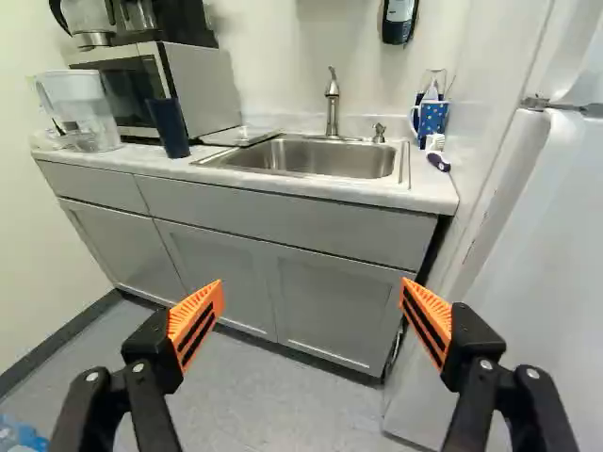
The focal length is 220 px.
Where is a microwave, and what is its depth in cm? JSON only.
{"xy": [127, 91], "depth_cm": 79.1}
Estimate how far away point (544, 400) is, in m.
0.087
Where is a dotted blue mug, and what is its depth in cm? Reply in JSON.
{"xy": [433, 119], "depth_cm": 74.3}
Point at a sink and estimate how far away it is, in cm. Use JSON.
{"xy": [324, 160], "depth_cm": 96.1}
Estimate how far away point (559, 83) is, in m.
0.227
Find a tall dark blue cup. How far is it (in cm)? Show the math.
Location: (168, 127)
Opposite edges: (158, 130), (184, 122)
Size in pixels = sqrt((184 - 158)^2 + (130 - 122)^2) = 27 px
True size ≈ 8.0 cm
Depth = focal length * true size / size in pixels = 220 * 8.0 / 27 = 65.2 cm
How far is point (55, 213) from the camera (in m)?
1.016
